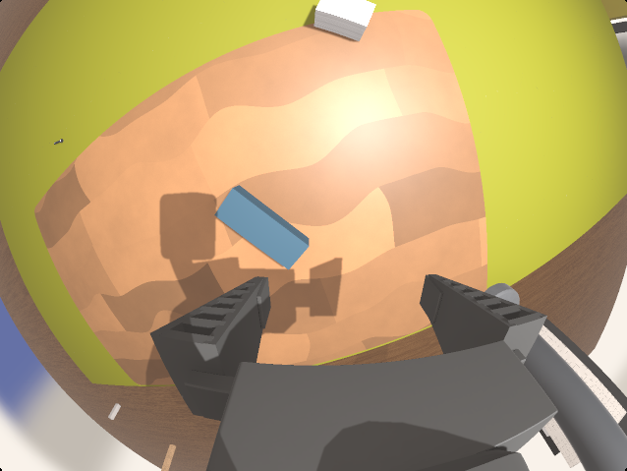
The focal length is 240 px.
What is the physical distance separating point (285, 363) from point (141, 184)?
264 millimetres

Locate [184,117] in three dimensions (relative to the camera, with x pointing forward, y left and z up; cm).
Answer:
(18.2, 11.8, 10.7)

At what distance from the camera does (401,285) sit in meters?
0.244

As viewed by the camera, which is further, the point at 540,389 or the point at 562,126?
the point at 562,126

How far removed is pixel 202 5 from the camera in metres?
0.144

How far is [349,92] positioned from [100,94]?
10.61 inches

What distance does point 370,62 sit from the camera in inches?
6.81

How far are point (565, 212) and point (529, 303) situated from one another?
1768 mm

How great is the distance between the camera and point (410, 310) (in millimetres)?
255

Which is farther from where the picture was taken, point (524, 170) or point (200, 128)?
point (524, 170)

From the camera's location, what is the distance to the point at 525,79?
0.170 metres

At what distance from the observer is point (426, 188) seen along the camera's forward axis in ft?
0.693

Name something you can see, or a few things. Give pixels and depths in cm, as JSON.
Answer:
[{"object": "block", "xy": [262, 227], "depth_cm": 19.6}]

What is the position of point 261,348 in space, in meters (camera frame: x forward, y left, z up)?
(0.265, 0.062, -0.135)

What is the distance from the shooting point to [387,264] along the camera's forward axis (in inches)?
9.23

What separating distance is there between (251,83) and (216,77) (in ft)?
0.110

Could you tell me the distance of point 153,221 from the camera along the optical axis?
0.693 ft
